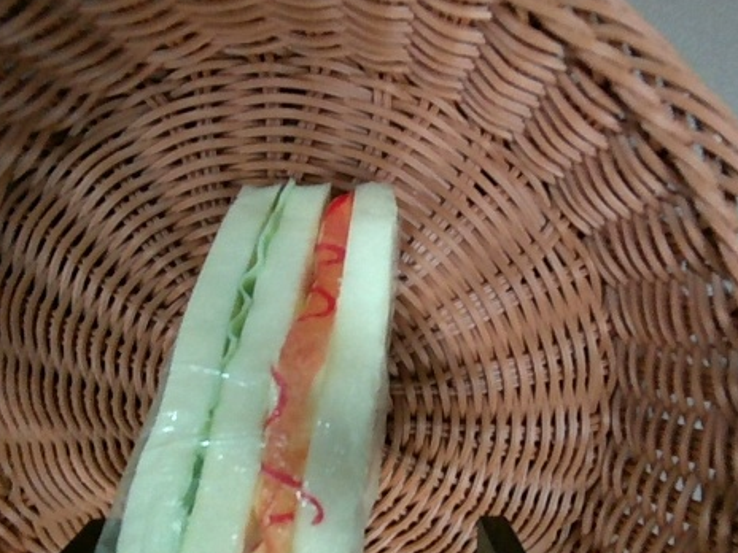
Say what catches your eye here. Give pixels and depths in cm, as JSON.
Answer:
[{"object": "sandwich", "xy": [271, 447], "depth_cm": 13.3}]

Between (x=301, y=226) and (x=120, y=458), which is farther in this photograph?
(x=120, y=458)

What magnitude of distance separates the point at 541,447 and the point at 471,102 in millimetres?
114

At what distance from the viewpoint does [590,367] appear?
0.643ft

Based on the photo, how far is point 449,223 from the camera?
191 mm

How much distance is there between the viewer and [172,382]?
141mm

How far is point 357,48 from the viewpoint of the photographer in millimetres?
172

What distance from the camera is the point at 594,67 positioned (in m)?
0.14

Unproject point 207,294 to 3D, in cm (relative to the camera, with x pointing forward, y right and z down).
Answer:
(15.3, -4.0, 0.5)

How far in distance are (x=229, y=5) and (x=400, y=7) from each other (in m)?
0.05

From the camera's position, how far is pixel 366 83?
0.594 feet

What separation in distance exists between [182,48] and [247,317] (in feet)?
0.28

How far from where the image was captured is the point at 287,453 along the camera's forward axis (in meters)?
0.13

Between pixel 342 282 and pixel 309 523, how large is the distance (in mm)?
56

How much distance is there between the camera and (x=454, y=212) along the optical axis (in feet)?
0.62

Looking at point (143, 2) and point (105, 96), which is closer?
point (143, 2)

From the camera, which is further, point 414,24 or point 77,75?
point 77,75

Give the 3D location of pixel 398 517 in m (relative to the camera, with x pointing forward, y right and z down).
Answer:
(0.219, 0.011, 0.086)
